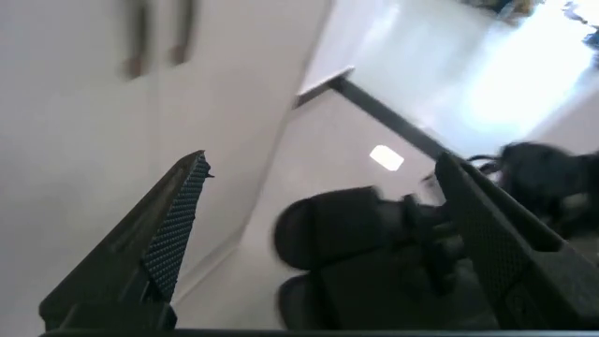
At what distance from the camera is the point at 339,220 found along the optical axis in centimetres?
35.7

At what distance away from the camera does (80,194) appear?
0.881 feet

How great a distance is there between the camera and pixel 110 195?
11.82 inches

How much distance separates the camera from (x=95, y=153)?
258 millimetres

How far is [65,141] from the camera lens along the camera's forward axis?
229 mm

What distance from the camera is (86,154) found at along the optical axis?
25.1 centimetres

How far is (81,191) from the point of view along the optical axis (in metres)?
0.27

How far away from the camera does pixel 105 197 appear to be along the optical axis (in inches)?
11.61
